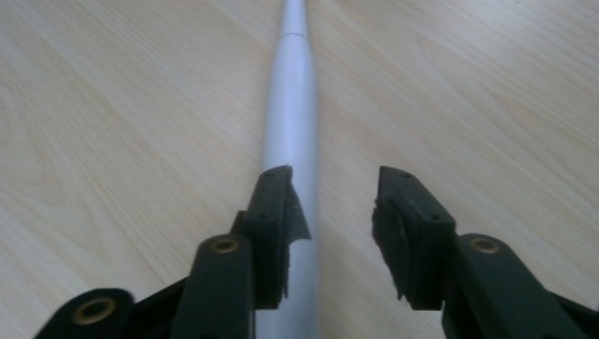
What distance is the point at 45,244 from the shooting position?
150 millimetres

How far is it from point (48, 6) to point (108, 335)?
0.727ft

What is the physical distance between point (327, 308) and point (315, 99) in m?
0.100

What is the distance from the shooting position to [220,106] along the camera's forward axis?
0.172 m

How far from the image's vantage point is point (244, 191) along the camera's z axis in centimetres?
15.8

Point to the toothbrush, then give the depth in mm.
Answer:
(292, 141), 145 mm

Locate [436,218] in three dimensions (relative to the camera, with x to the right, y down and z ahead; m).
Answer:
(0.031, 0.011, 0.072)

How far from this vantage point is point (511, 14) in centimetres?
19.1

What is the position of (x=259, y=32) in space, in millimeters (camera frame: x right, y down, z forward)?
(-23, -79, 187)

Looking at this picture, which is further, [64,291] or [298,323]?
[64,291]

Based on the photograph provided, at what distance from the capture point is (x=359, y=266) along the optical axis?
0.146 meters

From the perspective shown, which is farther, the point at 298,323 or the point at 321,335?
the point at 321,335

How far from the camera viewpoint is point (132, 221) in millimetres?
153

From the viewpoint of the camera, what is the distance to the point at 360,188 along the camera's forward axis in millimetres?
158

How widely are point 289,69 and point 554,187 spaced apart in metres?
0.145

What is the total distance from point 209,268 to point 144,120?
13.3 centimetres

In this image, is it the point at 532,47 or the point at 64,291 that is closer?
the point at 64,291

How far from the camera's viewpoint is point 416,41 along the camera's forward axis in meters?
0.185
